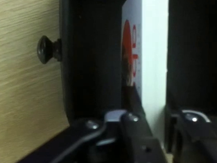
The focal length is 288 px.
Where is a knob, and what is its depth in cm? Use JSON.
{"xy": [45, 50], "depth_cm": 23.3}
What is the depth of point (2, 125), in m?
0.27
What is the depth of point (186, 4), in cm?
28.3
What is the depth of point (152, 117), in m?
0.15
